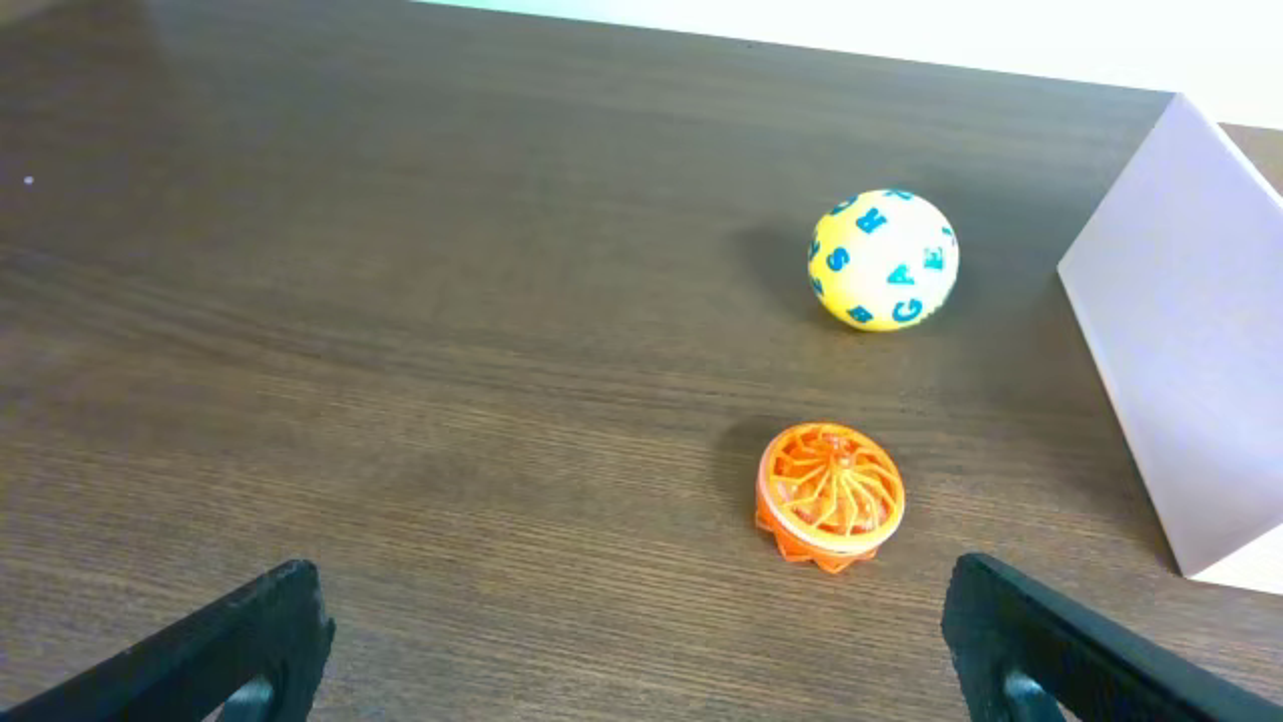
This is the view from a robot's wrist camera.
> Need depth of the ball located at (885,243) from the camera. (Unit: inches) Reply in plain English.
The ball located at (885,243) appears at a camera distance of 10.9 in.
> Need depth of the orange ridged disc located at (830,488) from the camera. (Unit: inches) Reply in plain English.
The orange ridged disc located at (830,488) appears at a camera distance of 9.0 in.
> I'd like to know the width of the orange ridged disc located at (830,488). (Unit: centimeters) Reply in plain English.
Measured across, the orange ridged disc located at (830,488) comes to 5.1 cm.
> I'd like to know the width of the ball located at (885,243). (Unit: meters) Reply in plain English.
The span of the ball located at (885,243) from edge to edge is 0.063 m.
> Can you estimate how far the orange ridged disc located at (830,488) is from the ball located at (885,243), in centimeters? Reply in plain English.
As the crow flies, the ball located at (885,243) to the orange ridged disc located at (830,488) is 11.2 cm.
